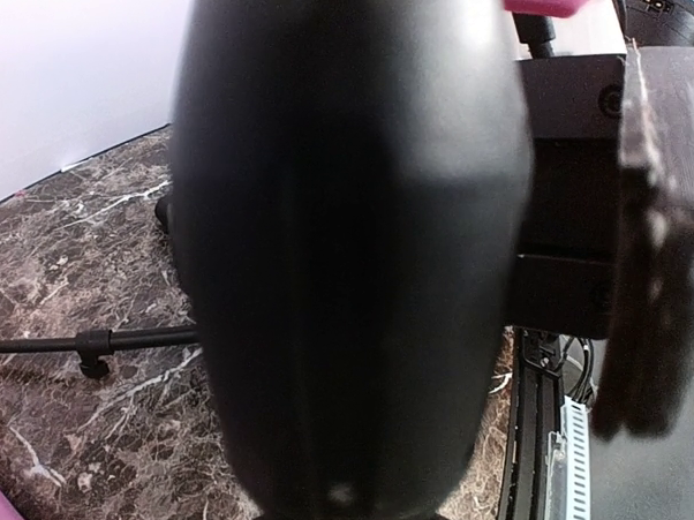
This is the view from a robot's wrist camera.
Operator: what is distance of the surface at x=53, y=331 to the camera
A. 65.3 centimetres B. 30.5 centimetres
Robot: B
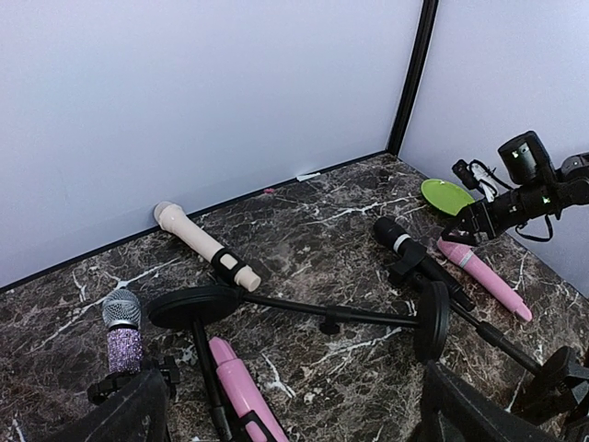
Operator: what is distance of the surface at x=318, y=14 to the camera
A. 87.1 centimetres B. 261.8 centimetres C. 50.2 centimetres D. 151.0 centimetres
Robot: C
